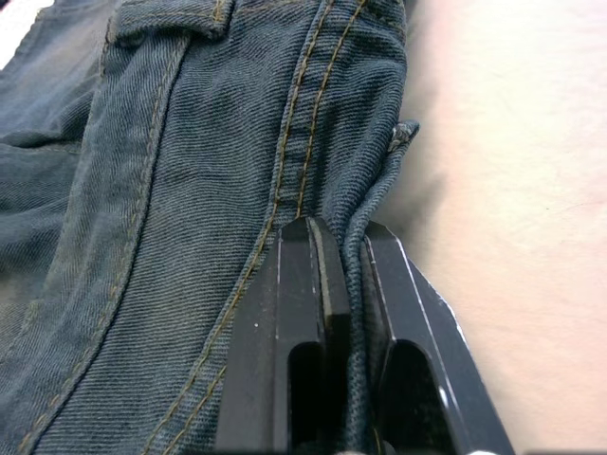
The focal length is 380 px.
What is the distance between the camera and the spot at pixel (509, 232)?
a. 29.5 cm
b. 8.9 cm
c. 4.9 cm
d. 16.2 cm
b

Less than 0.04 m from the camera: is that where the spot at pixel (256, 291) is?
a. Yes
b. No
b

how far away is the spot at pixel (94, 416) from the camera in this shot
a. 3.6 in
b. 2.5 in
a

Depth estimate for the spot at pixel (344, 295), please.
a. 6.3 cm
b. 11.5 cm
a

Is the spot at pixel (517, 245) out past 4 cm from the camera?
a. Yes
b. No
a

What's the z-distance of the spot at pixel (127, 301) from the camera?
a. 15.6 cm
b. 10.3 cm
b

